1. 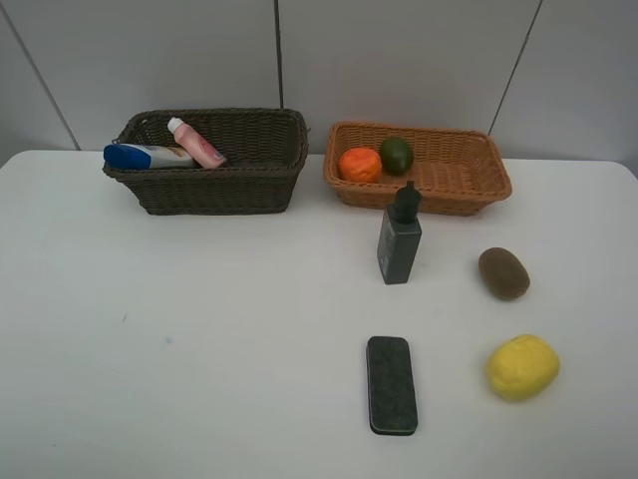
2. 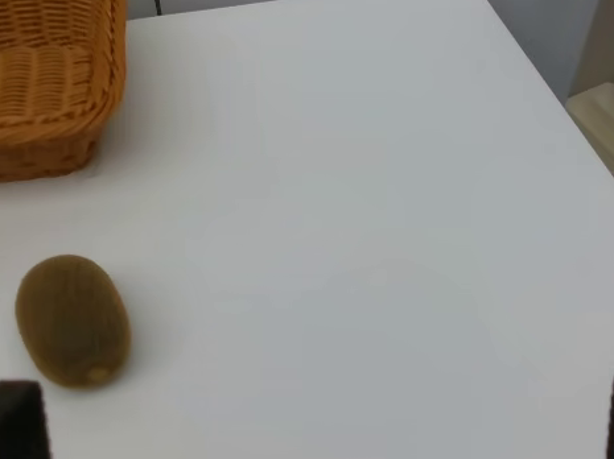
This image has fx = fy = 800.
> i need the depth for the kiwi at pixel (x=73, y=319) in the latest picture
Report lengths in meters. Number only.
0.395
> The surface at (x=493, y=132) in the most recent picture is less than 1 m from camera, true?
yes
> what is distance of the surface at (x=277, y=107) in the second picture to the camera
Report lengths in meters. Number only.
0.564
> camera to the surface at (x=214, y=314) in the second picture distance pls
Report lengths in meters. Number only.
0.451
